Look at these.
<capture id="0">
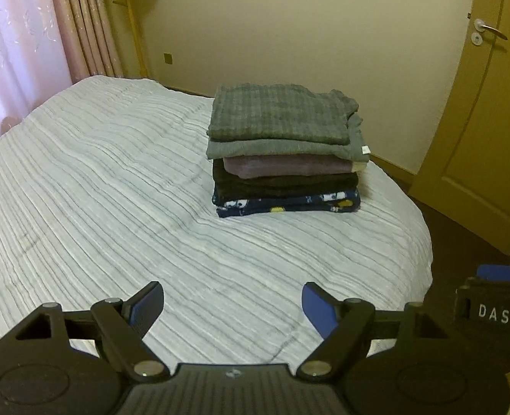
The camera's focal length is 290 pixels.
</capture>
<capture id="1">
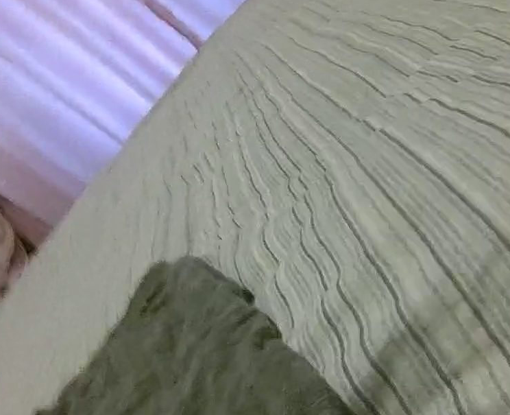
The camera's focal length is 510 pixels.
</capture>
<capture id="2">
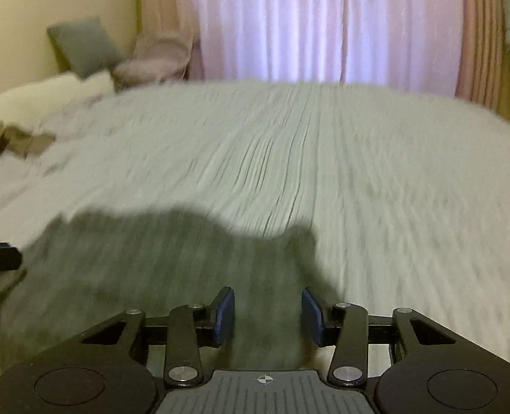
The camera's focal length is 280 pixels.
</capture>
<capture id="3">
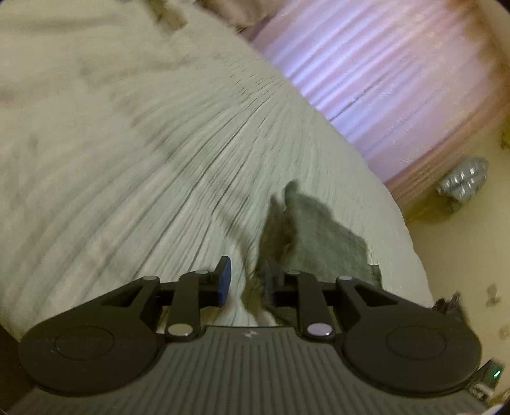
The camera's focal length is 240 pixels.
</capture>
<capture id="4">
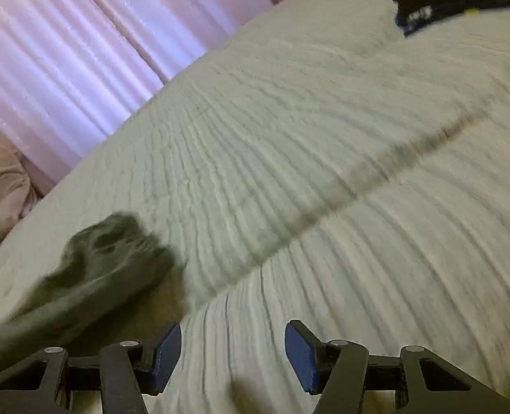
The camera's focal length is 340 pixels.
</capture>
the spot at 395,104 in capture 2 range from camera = 78cm
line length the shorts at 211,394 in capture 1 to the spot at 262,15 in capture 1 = 84cm
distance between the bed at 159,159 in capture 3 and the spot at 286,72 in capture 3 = 177cm
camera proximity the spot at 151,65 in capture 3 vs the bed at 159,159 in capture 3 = the bed at 159,159 in capture 3
